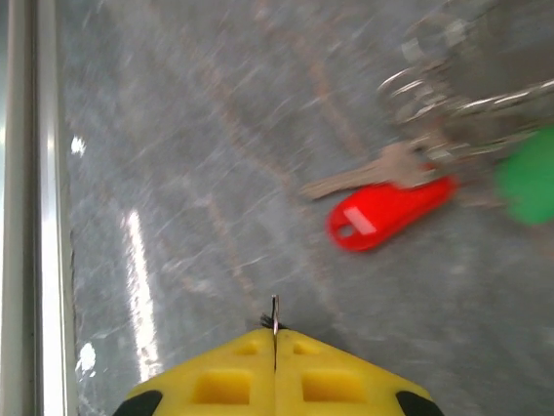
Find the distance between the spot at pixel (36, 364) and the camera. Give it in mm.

132mm.

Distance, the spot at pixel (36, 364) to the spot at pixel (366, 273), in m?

roughly 0.119m

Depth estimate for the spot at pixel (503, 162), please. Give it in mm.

About 148mm.

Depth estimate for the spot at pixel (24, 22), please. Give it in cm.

Close to 19.0cm.

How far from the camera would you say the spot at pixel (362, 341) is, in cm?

Its depth is about 12.7cm.

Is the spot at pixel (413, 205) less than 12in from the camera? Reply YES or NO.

YES

